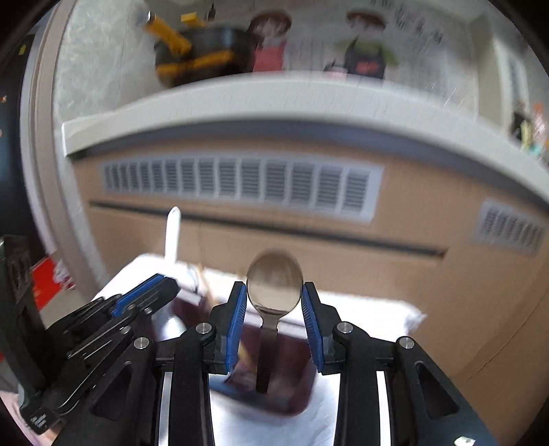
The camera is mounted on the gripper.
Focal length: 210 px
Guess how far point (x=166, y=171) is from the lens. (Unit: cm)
33.4
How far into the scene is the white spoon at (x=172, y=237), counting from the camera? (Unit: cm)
17.8
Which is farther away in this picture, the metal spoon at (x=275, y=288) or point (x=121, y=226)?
point (x=121, y=226)
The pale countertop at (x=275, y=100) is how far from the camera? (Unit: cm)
21.7
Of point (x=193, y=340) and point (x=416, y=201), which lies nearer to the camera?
point (x=193, y=340)
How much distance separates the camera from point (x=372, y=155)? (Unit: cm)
24.1
